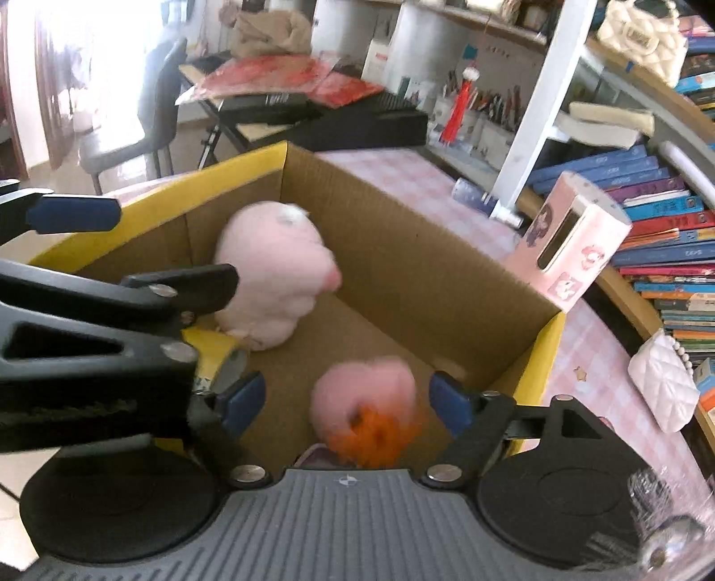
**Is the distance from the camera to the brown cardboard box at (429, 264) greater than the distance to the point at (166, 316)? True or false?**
True.

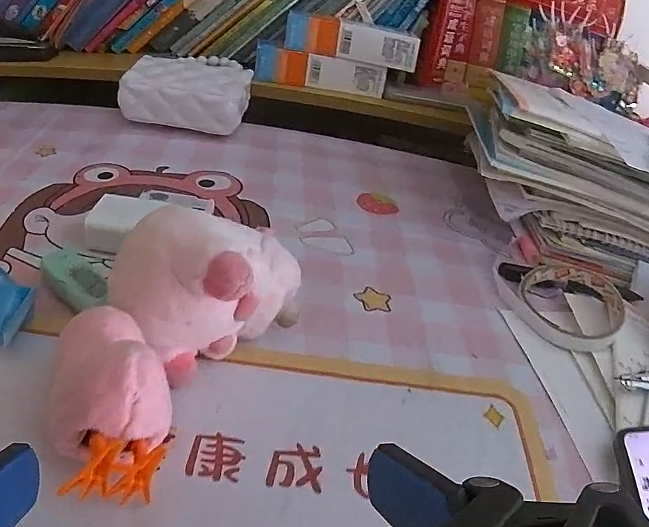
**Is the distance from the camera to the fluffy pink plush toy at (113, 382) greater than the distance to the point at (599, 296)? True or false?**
False.

